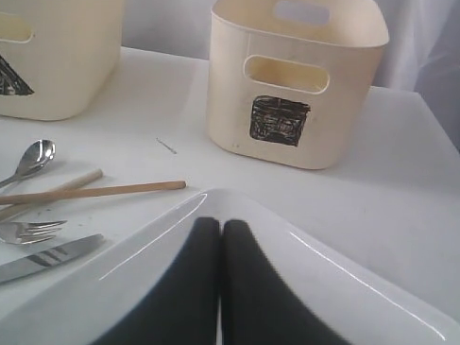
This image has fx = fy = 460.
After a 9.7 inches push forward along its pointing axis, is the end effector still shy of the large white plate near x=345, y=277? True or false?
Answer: false
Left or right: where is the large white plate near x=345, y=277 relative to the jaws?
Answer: right
